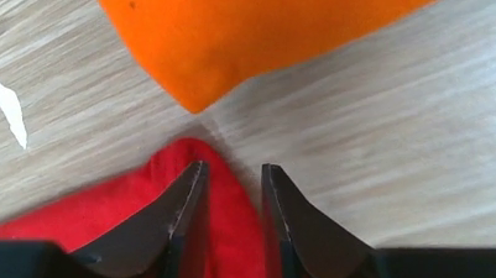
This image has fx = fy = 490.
### please estimate depth for the small white scrap near column 8, row 100
Answer in millimeters.
191

### Left or right of the claw is the small white scrap near column 8, row 100?
left

